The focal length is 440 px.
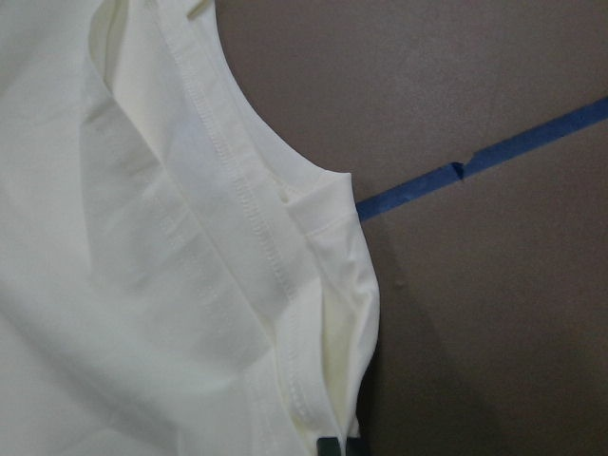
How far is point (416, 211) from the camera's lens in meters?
0.21

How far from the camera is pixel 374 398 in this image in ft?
0.62

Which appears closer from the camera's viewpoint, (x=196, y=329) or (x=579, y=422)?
(x=579, y=422)

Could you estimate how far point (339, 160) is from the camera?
9.03 inches

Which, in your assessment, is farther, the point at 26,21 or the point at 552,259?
the point at 26,21

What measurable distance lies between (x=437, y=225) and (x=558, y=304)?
59 millimetres

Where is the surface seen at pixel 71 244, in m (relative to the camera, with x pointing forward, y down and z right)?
(0.251, 0.010, -0.133)

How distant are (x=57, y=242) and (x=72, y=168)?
0.05 m

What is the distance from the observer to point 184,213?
0.770 ft

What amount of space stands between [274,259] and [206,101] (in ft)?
0.37

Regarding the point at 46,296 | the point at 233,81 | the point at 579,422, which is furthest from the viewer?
the point at 233,81

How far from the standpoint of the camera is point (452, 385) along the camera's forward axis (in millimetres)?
183

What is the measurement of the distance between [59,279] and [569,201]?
25.9cm

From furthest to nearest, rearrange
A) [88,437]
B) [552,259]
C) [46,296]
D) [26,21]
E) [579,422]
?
1. [26,21]
2. [46,296]
3. [88,437]
4. [552,259]
5. [579,422]

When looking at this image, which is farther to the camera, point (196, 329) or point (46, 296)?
point (46, 296)

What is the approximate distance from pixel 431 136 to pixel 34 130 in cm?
26.0

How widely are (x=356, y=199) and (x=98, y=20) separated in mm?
243

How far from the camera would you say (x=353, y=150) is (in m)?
0.23

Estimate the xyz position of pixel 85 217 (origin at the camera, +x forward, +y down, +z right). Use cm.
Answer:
(25.8, -0.6, -12.9)

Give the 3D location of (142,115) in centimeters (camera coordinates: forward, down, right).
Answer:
(27.5, -7.0, -10.2)

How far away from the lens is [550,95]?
0.690ft

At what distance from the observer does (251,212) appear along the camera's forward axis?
22.6cm

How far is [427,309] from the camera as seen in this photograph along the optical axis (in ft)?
0.64
